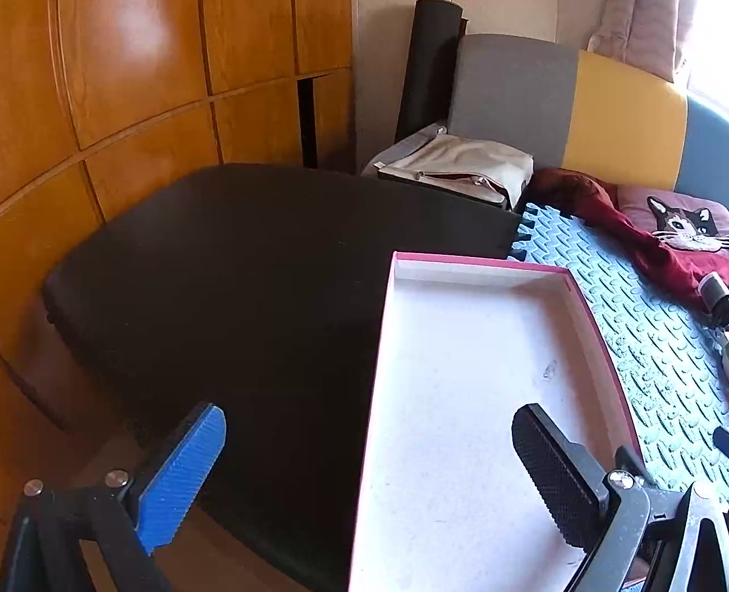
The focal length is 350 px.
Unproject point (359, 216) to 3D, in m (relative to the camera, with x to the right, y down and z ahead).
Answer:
(-0.007, -0.114, 0.484)

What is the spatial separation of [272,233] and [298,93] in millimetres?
836

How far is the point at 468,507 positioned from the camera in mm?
177

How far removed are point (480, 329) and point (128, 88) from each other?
0.814m

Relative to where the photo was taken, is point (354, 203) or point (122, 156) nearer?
point (354, 203)

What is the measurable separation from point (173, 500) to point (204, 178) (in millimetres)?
736

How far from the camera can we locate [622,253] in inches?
15.65

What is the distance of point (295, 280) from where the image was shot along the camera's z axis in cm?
37.3

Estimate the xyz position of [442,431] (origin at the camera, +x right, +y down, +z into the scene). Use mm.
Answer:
(53, 93, 220)

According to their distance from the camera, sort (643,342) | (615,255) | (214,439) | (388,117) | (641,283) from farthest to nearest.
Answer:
(388,117) → (615,255) → (641,283) → (643,342) → (214,439)

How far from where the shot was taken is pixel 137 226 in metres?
0.522

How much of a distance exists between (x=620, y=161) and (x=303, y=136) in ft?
3.454

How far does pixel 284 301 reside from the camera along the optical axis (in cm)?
34.8

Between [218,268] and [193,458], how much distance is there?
35.3 cm

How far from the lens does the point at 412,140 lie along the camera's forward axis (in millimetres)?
853

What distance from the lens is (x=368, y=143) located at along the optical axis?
1435mm

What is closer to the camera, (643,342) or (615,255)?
(643,342)

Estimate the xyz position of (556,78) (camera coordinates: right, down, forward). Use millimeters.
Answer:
(558, -641, 742)

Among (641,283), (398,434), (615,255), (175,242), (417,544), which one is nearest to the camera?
(417,544)

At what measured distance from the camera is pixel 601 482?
0.060 meters

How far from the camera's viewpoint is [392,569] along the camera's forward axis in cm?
15.0

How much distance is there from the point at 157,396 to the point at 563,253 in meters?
0.482
